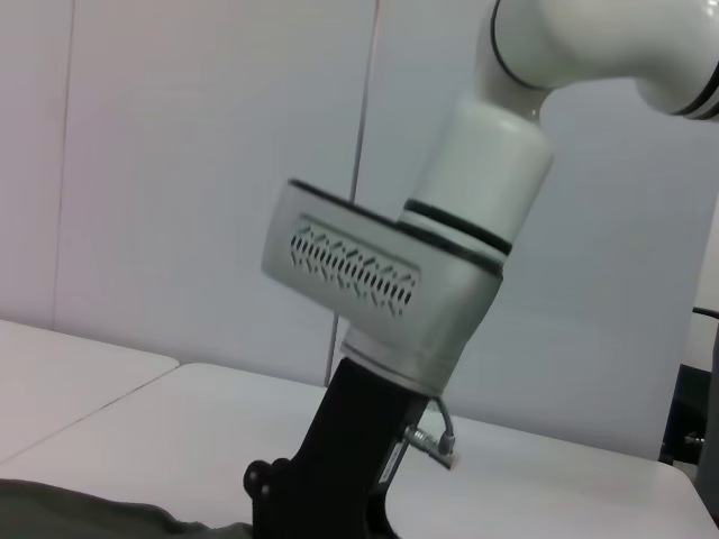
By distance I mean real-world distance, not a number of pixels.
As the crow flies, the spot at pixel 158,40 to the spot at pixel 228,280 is 12 inches.
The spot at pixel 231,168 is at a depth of 33 inches.
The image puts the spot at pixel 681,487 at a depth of 28 inches.
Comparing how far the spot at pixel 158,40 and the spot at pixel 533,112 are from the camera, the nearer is the spot at pixel 533,112.
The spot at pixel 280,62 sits 32 inches from the camera.
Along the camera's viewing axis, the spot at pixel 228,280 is 34 inches out.
